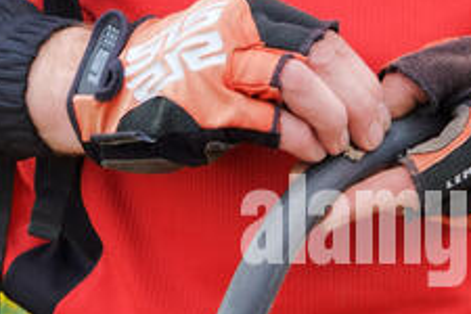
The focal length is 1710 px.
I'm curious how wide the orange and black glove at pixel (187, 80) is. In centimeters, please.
approx. 8.2 centimeters

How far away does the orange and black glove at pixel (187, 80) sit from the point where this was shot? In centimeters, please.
approx. 95.3 centimeters

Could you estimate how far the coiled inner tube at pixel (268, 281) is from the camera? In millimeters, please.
approx. 930 millimeters

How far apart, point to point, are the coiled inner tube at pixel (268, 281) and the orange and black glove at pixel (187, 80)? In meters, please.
approx. 0.124 meters

